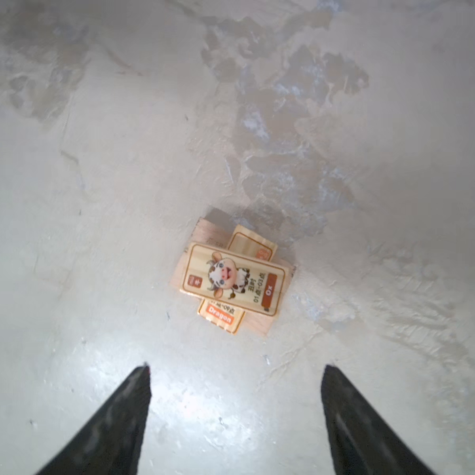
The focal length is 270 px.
[request] Still short of the cartoon ox after the jaws advance 4 cm straight ahead? Reply YES or NO.
[reply] YES.
[request] How far do the fingertips need to slide left or right to match up with the cartoon ox? In cm, please. Just the number. Count right as positive.
[reply] -0.4
